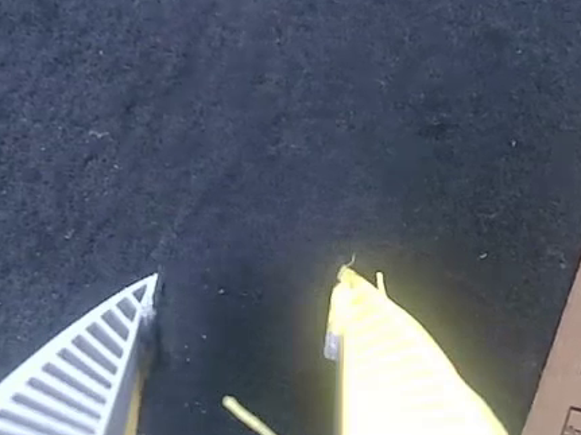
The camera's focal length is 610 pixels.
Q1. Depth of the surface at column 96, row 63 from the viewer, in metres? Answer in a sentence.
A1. Looking through the camera, the surface at column 96, row 63 is about 0.170 m away.

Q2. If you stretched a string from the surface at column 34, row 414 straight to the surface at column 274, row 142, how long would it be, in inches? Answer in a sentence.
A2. Between the surface at column 34, row 414 and the surface at column 274, row 142, the distance is 4.1 in.

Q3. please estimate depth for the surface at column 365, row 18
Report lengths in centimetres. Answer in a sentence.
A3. From the viewpoint of this photo, the surface at column 365, row 18 is 18.9 cm away.

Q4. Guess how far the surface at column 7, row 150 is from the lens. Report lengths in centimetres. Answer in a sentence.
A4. The distance between the lens and the surface at column 7, row 150 is 16.1 cm.

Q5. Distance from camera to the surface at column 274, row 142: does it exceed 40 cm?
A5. nope

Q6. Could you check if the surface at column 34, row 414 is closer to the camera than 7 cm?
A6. nope

